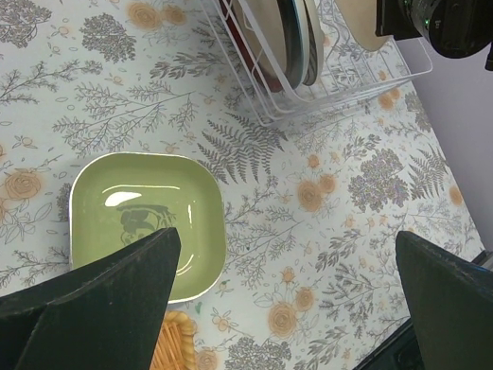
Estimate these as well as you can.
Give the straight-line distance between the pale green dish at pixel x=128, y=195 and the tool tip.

11 inches.

